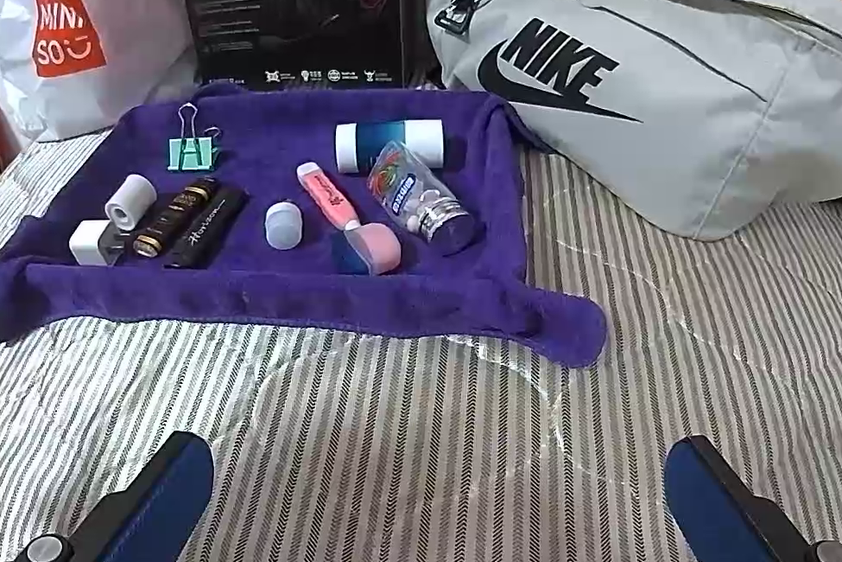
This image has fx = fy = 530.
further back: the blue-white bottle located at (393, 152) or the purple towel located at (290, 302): blue-white bottle
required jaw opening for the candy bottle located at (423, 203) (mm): 37
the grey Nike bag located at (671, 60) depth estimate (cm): 28
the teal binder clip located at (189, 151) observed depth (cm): 38
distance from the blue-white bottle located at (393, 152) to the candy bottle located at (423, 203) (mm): 48
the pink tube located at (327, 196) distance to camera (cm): 34
